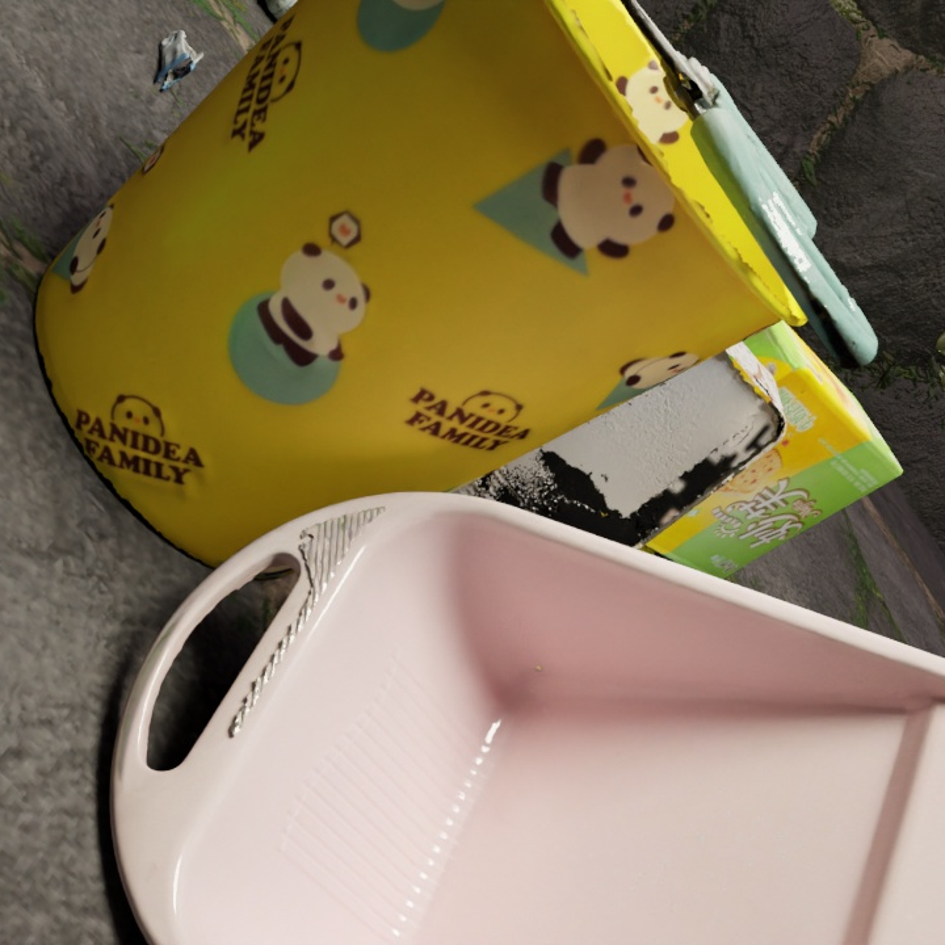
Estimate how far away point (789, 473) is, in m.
0.758
